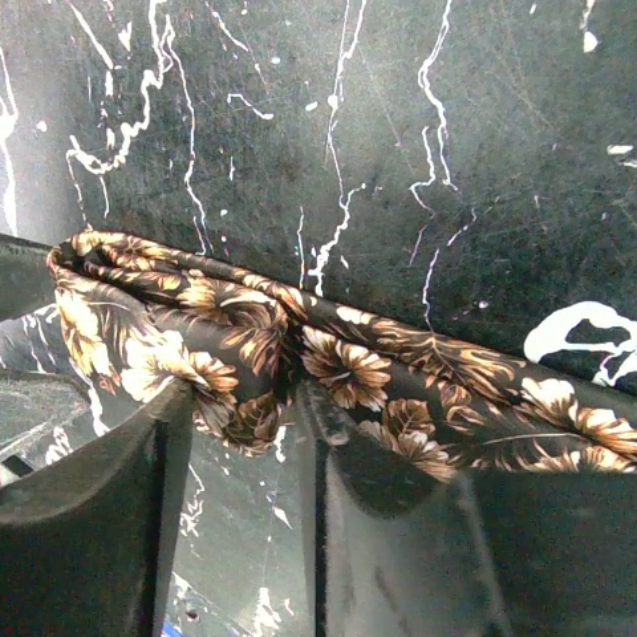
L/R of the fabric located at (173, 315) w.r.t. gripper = Left.
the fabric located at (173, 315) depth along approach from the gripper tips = 0.011 m.
